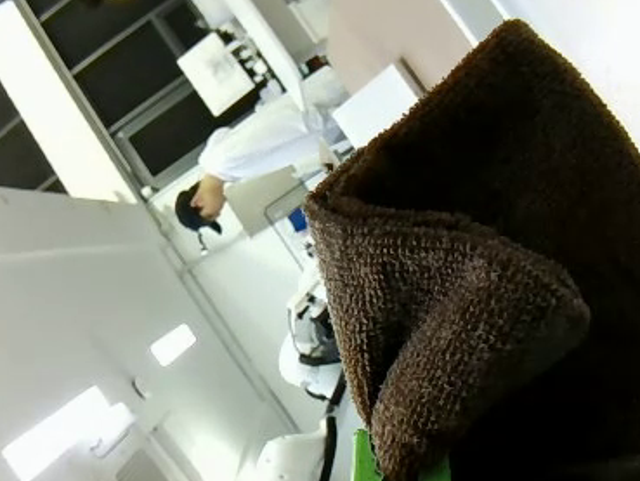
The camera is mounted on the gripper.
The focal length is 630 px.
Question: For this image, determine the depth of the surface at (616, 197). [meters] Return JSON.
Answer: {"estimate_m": 0.126}

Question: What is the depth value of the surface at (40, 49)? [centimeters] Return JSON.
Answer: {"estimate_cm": 592.3}

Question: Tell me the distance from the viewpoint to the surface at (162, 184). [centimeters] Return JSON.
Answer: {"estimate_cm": 610.7}

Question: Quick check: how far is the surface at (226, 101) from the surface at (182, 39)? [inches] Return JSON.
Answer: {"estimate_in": 68.1}

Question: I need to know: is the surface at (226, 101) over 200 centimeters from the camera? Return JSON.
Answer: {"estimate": true}

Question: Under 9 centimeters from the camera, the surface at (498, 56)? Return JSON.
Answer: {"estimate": false}

